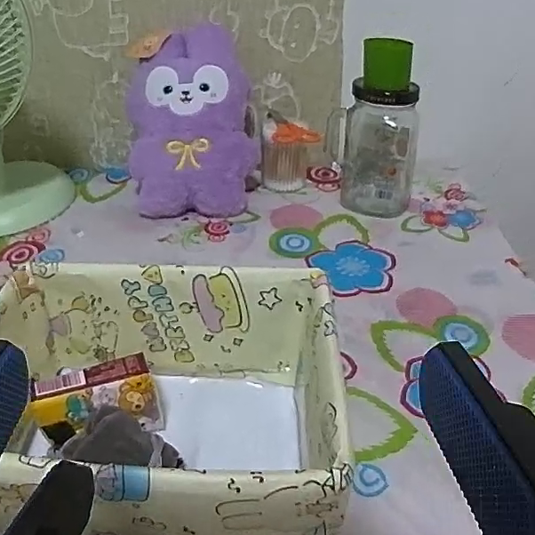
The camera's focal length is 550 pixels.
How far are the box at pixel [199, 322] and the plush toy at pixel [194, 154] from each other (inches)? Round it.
approx 10 in

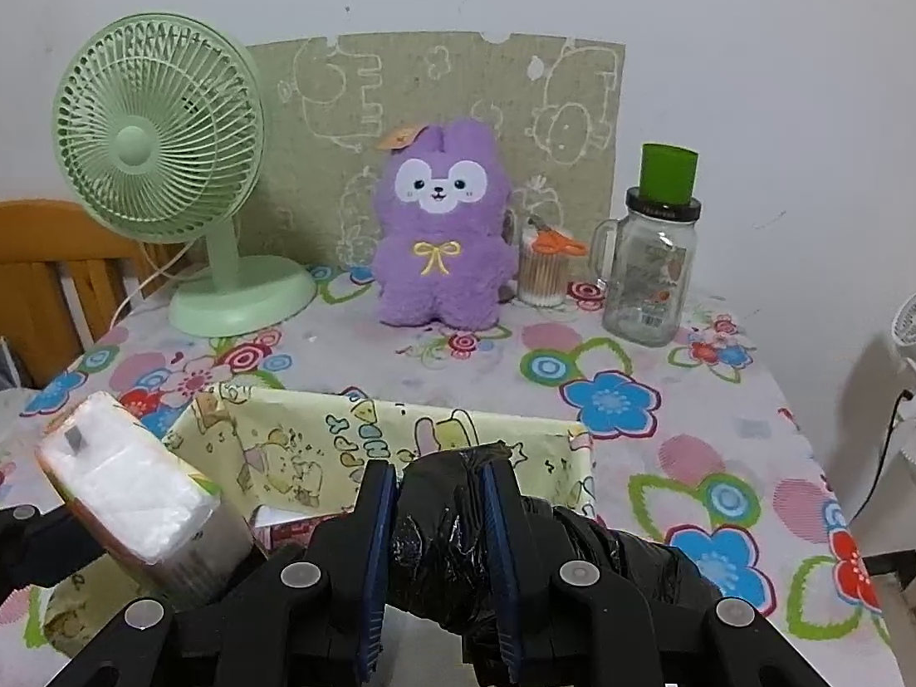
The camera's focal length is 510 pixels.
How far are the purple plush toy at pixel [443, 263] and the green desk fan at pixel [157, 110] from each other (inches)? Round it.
approx 11 in

